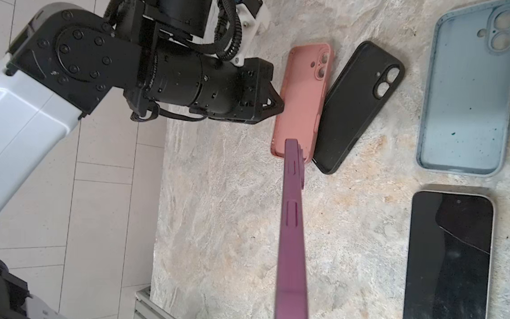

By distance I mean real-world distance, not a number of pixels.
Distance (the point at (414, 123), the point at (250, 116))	18.9 centimetres
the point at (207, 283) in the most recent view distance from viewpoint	56.0 centimetres
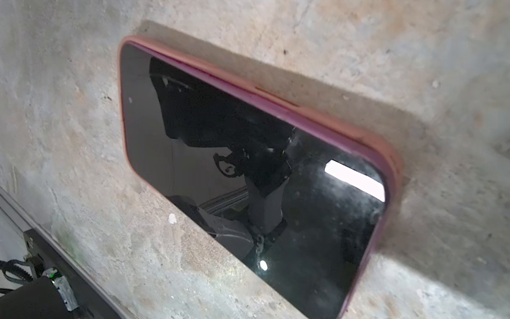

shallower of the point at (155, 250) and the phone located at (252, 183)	the phone located at (252, 183)
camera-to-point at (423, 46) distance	8.6 centimetres
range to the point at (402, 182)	9.9 centimetres
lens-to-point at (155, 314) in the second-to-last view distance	69.2 centimetres
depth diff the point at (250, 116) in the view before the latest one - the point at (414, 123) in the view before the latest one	6.7 centimetres
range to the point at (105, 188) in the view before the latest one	74.9 centimetres
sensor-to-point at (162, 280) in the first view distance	69.8 centimetres
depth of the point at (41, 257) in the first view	66.7 centimetres
